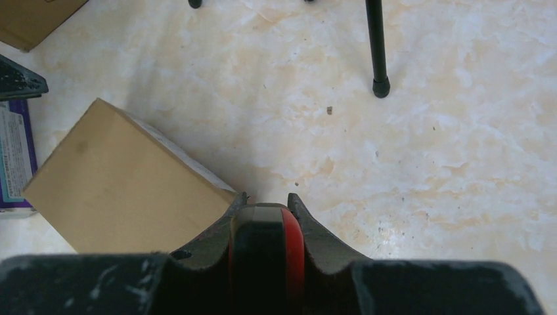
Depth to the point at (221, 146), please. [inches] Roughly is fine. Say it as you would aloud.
fourteen inches
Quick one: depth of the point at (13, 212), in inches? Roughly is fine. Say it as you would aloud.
thirteen inches
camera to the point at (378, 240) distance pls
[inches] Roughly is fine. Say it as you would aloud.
twelve inches
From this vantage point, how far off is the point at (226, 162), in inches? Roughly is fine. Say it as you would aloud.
fourteen inches
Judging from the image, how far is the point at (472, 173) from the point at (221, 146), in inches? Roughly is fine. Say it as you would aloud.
eleven inches
